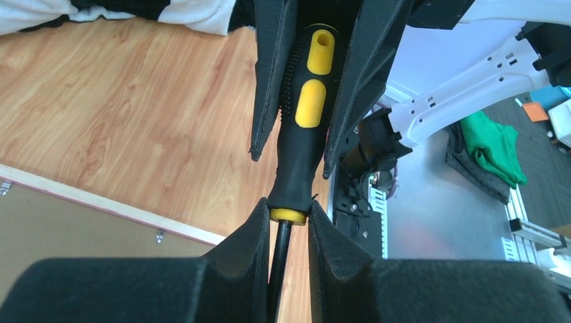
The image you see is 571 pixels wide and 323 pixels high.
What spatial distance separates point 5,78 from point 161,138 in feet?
0.699

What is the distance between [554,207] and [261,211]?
3317 mm

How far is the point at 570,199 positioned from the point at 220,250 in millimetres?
3682

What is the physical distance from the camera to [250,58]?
634mm

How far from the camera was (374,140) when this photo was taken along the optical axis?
0.495 meters

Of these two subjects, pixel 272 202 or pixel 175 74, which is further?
pixel 175 74

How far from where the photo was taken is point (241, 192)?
0.493m

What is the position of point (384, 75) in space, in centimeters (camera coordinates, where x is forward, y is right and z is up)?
(17.1, 5.5, 4.8)

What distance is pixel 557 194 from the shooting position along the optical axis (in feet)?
8.660

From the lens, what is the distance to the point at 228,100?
563 mm

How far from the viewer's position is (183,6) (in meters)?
0.534

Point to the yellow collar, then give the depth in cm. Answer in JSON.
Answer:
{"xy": [287, 216], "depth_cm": 12.6}

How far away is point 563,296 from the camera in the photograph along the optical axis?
69.9cm

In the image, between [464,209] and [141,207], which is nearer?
[141,207]

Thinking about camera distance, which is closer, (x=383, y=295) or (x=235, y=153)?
(x=383, y=295)

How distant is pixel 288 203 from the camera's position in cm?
12.6

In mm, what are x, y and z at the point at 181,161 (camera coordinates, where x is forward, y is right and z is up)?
(475, -158, 0)

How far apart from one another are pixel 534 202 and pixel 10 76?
3.152 meters
